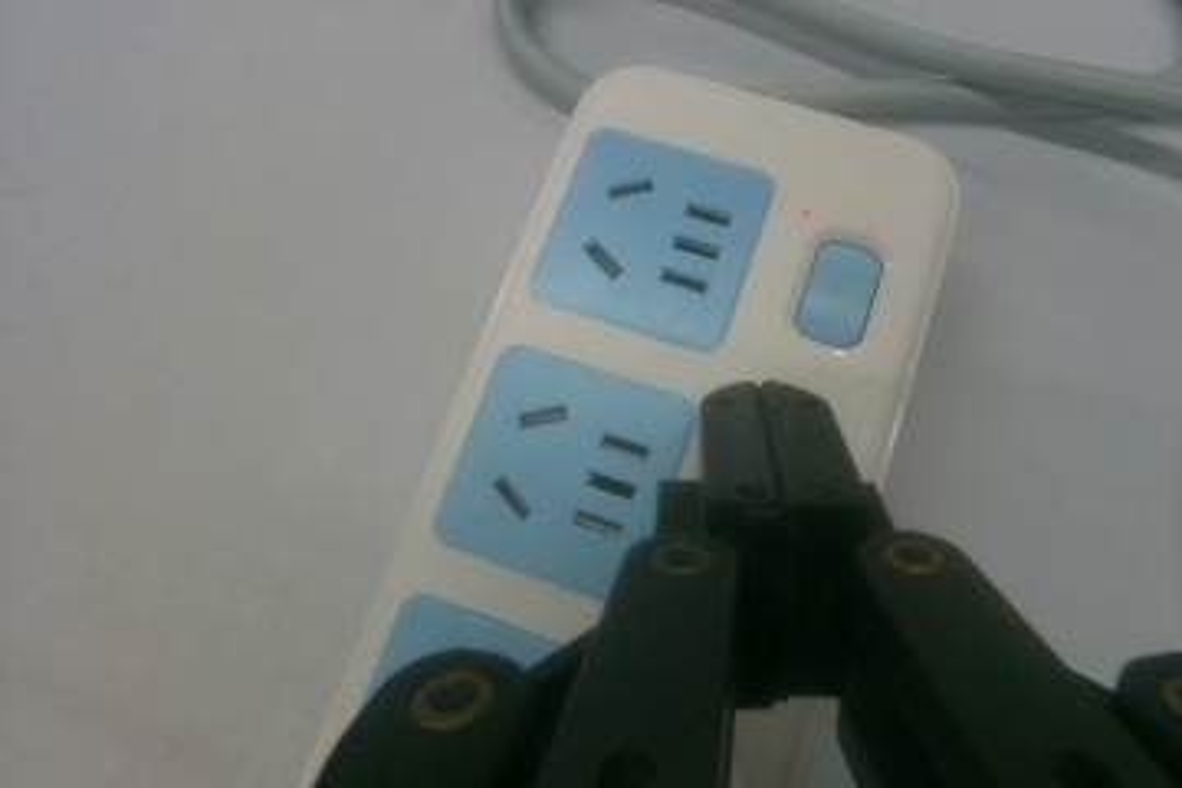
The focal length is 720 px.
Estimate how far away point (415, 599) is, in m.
0.109
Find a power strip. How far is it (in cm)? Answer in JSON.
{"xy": [733, 251], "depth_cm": 11.9}
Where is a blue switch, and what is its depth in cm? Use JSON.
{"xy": [842, 280], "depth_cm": 11.8}
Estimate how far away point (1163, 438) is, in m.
0.139
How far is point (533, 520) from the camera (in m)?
0.111
